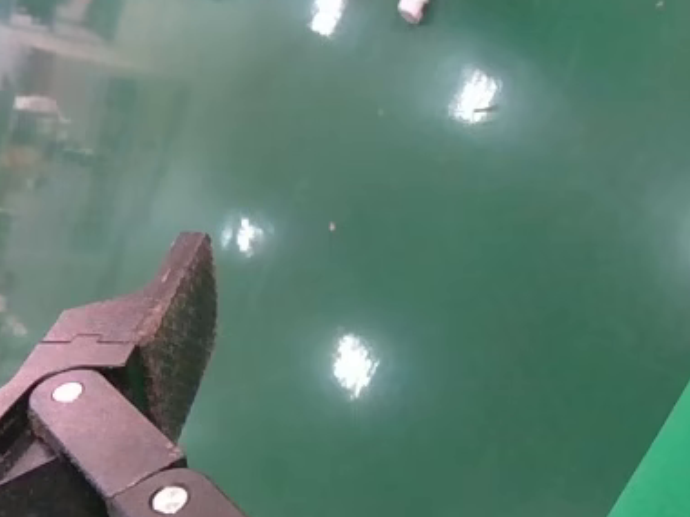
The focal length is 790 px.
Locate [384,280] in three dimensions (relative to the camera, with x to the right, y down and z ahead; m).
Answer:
(0.090, 0.047, 1.752)

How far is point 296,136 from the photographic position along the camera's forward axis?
2.084m

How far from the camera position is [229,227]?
92.00 inches

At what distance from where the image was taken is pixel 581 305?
132.8cm

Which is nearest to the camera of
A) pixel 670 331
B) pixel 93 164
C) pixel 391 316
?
pixel 670 331

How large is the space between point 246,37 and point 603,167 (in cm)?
137.1

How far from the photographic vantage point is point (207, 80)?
252.2cm

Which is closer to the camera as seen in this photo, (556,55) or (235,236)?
(556,55)

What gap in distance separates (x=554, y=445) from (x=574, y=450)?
1.62 inches

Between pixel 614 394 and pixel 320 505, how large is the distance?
0.859m

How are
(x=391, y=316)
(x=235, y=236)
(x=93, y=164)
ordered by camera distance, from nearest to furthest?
(x=391, y=316), (x=235, y=236), (x=93, y=164)

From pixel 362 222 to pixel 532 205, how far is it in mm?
508

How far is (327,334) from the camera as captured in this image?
1901 millimetres

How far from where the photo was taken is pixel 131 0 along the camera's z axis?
10.149 feet

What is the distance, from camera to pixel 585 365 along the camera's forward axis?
4.302 feet

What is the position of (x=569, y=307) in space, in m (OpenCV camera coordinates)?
(0.390, 0.085, 1.347)

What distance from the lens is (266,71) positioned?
7.343ft

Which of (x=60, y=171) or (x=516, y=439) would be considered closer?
(x=516, y=439)

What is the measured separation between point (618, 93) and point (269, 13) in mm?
1239

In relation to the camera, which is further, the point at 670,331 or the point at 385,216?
the point at 385,216

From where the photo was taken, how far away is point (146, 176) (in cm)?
284.3

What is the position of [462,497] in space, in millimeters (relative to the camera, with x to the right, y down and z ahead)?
(227, 456, 1517)

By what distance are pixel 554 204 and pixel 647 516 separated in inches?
41.71
